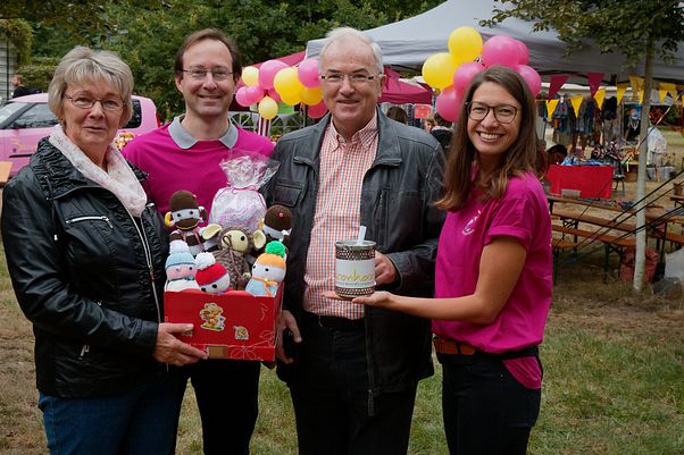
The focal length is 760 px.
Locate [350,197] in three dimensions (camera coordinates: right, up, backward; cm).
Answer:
(3, 10, -266)

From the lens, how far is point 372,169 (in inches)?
104

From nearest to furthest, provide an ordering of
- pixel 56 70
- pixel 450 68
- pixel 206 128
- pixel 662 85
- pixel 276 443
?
pixel 56 70 → pixel 206 128 → pixel 276 443 → pixel 450 68 → pixel 662 85

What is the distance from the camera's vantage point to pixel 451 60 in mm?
7180

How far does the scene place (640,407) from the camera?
199 inches

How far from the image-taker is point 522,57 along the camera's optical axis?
6.94 meters

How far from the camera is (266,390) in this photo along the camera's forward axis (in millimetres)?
5155

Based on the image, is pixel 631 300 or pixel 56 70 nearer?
pixel 56 70

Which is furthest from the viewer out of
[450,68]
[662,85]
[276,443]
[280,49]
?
[280,49]

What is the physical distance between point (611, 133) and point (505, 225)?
2210cm

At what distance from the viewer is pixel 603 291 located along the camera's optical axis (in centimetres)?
843

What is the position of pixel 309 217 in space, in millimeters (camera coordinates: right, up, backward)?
(-114, 36, -2674)

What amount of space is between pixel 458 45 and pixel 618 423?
364 centimetres

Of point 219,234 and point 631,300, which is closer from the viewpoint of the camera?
point 219,234

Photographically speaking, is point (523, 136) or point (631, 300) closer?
point (523, 136)

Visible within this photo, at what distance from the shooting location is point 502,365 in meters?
2.36

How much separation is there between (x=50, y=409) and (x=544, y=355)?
179 inches

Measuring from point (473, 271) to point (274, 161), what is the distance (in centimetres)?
84

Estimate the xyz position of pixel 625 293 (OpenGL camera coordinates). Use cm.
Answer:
(306, -71, -833)

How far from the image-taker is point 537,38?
26.3 ft

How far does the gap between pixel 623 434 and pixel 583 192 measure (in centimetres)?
944

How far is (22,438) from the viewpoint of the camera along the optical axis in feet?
14.0

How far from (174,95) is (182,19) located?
1971mm
